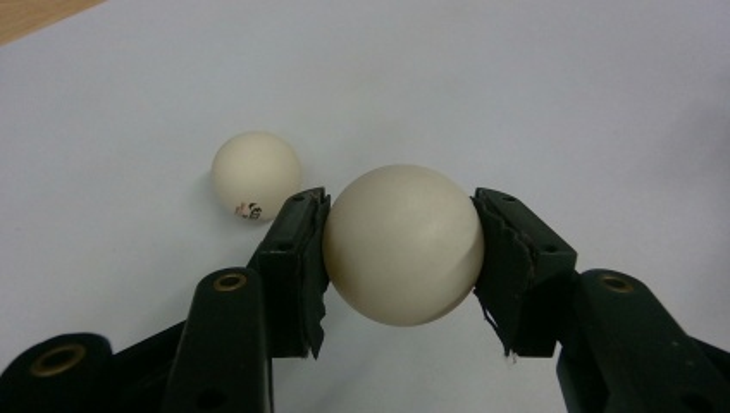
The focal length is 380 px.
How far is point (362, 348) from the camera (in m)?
0.163
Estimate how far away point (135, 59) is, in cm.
21.9
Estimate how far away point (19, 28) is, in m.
0.226
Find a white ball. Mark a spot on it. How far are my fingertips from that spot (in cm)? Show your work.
Where the fingertips would meet: at (396, 231), depth: about 11.4 cm
White ball: at (403, 238), depth: about 8.0 cm
Forward = object depth - fingertip depth = 8.0 - 11.4 = -3.4 cm
Right of the fingertips: about -0.1 cm
Down from the fingertips: about -0.1 cm
Total distance = sqrt(forward^2 + right^2 + down^2) = sqrt((-3.4)^2 + (-0.1)^2 + (-0.1)^2) = 3.4 cm
